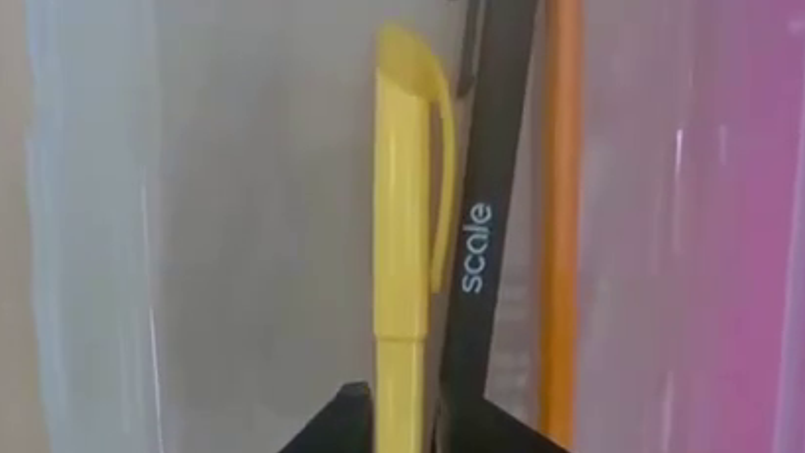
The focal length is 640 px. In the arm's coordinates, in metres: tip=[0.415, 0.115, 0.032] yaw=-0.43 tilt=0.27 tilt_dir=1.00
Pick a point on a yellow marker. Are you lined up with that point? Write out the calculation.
Yellow marker: at (412, 87)
Spot straight below the gripper: (383, 395)
Error right in the image ≈ 0.004 m
Error up in the image ≈ 0.060 m
Image right, in the arm's axes = (cos(yaw), sin(yaw)) = (cos(-0.43), sin(-0.43)) = (0.909, -0.417)
Image up, in the arm's axes = (-sin(yaw), cos(yaw)) = (0.417, 0.909)
Move = error right × image right + error up × image up = 0.004 × (0.909, -0.417) + 0.060 × (0.417, 0.909) = (0.029, 0.053) m
Goal = tip + move = (0.415, 0.115) + (0.029, 0.053) = (0.444, 0.168) m
Distance to move = √(0.029² + 0.053²) = 0.060 m
Lined up (within 0.02 m)? 0.060 ≥ 0.02, so no
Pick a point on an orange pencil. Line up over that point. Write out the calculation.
Orange pencil: at (561, 32)
Spot straight below the gripper: (383, 395)
Error right in the image ≈ 0.036 m
Error up in the image ≈ 0.074 m
Image right, in the arm's axes = (cos(yaw), sin(yaw)) = (cos(-0.43), sin(-0.43)) = (0.909, -0.417)
Image up, in the arm's axes = (-sin(yaw), cos(yaw)) = (0.417, 0.909)
Move = error right × image right + error up × image up = 0.036 × (0.909, -0.417) + 0.074 × (0.417, 0.909) = (0.064, 0.052) m
Goal = tip + move = (0.415, 0.115) + (0.064, 0.052) = (0.479, 0.167) m
Distance to move = √(0.064² + 0.052²) = 0.082 m
Lined up to begin with (within 0.02 m)? 0.082 ≥ 0.02, so no
